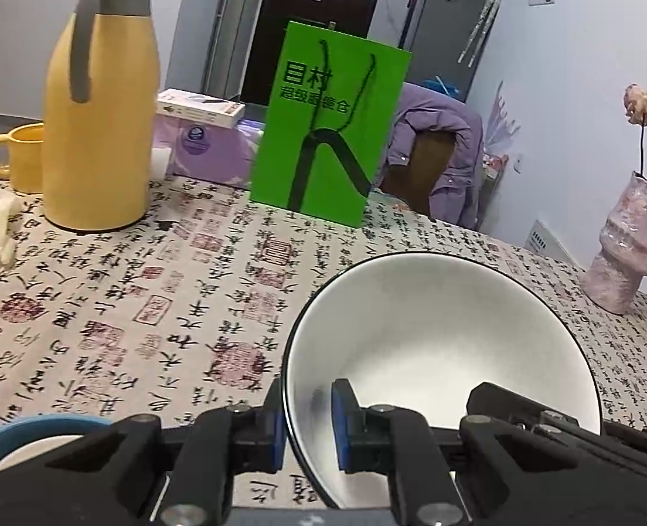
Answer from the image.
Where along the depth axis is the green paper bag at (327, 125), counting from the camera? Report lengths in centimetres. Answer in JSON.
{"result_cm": 60.9}
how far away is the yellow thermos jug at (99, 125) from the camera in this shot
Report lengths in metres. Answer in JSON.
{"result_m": 0.417}
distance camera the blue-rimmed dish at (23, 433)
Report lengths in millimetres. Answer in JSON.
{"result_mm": 179}
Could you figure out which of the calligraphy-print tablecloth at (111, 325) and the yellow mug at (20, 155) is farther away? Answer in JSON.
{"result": "yellow mug"}
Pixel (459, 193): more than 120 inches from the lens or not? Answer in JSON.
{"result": false}
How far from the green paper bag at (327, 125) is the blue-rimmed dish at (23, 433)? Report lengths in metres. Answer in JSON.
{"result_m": 0.542}
